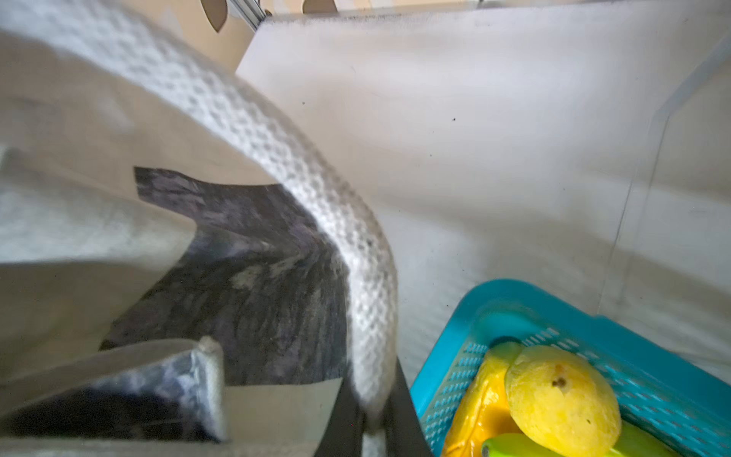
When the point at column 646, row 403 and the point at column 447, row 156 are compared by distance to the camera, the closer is the point at column 646, row 403.
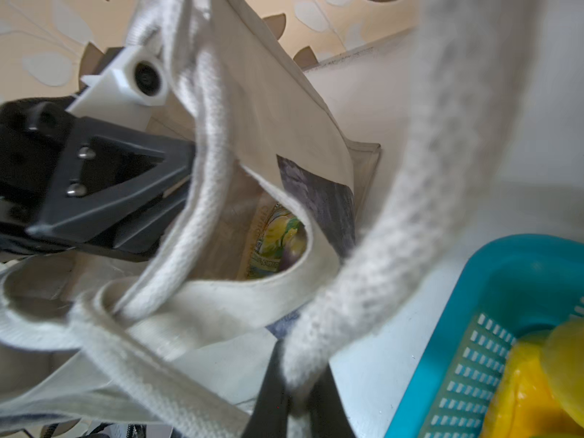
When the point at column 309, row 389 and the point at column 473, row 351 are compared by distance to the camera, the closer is the point at column 309, row 389.
